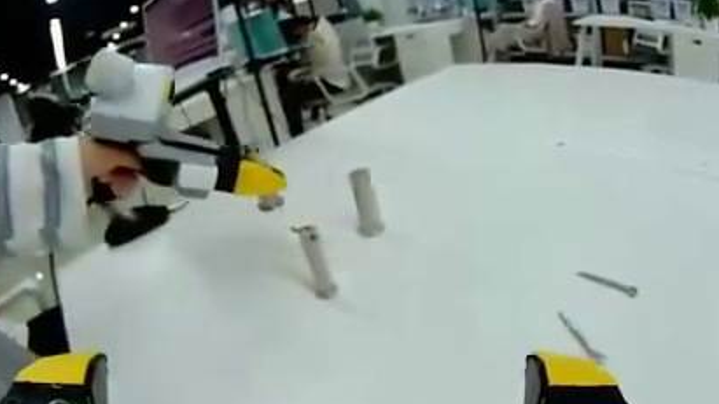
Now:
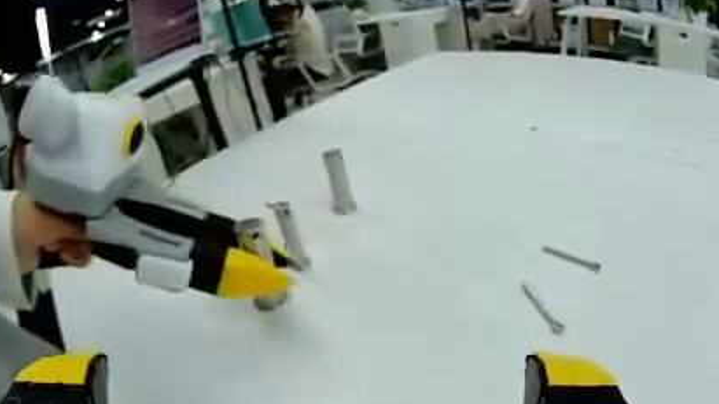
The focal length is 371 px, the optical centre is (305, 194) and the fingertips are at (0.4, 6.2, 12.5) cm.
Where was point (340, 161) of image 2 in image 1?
[367, 181]
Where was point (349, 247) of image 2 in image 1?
[376, 268]
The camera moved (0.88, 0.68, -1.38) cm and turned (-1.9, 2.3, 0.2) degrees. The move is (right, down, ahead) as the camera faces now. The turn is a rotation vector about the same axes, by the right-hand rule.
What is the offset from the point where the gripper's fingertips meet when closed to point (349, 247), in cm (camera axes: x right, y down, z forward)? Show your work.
Match in image 1: (376, 268)
Lens distortion: too large to triangulate
Depth ≈ 33.1 cm
Right of the camera = (x − centre x) × depth / focal length = (349 − 305) × 33.1 / 371 = 3.9 cm
Down from the camera = (y − centre y) × depth / focal length = (247 − 194) × 33.1 / 371 = 4.7 cm
Offset = (right, down, depth) − fingertips = (3.9, 4.7, 33.1) − (0.4, 6.2, 12.5) = (3.5, -1.5, 20.6) cm
Between the fingers? no
